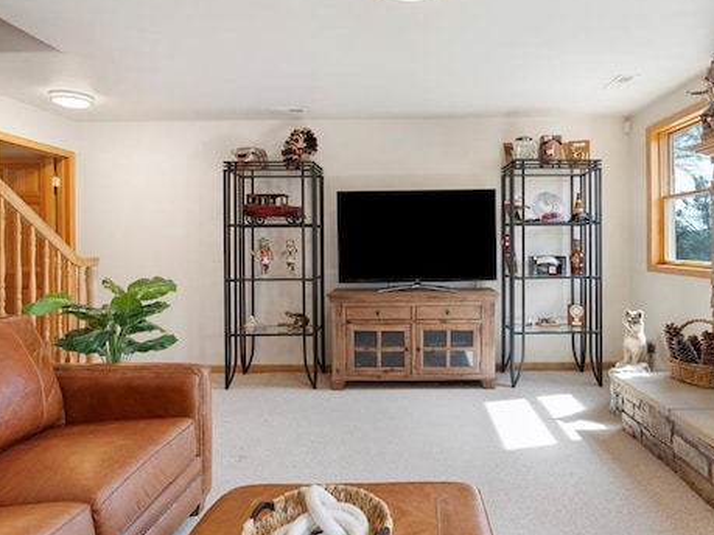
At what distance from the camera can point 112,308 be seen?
2459mm

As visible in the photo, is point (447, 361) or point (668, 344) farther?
point (447, 361)

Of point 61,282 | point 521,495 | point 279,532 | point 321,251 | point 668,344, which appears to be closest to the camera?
point 279,532

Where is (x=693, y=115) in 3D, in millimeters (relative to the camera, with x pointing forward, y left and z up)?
(2983, -2408, 1088)

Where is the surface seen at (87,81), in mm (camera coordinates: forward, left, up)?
(3380, 1835, 1292)

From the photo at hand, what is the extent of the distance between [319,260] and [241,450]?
73.9 inches

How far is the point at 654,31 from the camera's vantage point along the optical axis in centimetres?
230

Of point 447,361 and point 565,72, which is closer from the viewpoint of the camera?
point 565,72

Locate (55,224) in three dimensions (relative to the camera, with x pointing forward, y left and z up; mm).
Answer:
(4452, 2673, 392)

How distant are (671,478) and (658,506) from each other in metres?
0.30

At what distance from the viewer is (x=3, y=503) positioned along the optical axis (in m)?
1.40

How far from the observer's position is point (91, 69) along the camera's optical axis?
3139mm

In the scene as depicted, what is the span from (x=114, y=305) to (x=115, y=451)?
3.24 ft

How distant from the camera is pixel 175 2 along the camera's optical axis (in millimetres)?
2249

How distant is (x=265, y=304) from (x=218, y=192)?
1108 mm

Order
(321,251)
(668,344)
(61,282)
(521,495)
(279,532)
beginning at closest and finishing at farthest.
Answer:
1. (279,532)
2. (521,495)
3. (668,344)
4. (61,282)
5. (321,251)

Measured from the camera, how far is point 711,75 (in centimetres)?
248

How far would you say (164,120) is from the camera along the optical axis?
431 centimetres

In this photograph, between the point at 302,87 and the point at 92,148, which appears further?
the point at 92,148

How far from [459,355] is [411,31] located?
93.7 inches

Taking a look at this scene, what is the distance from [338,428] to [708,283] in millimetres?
2676

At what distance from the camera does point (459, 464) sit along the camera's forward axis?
236 centimetres

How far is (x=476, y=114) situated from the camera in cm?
388
